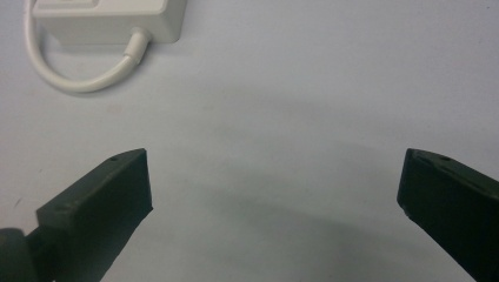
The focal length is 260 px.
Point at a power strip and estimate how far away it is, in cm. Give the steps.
Position in the image: (84, 21)
Edge pixels: (37, 22), (181, 22)
Size in the image = 181 - 37 = 144 px
Physical size ≈ 9.0 cm
Depth = focal length · physical size / size in the image = 260 · 9.0 / 144 = 16.2 cm
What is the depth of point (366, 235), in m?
0.12
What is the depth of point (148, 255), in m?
0.12
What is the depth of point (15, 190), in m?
0.14
